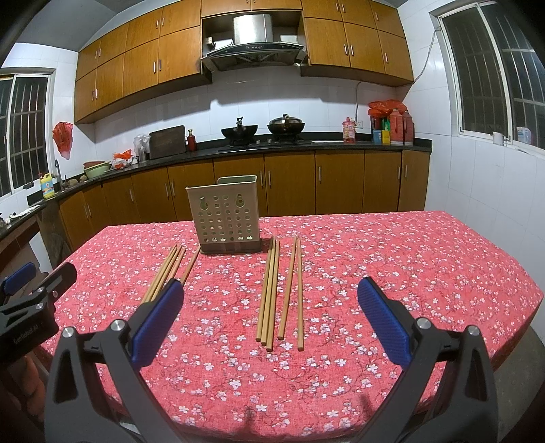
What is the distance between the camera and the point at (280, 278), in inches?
13.3 inches
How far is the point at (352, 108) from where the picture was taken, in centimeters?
183.8 centimeters
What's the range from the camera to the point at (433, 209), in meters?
1.559 meters
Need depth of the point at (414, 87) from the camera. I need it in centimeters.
141.9 centimeters
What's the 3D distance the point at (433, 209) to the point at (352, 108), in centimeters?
130.2 centimeters
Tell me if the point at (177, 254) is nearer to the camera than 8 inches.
no
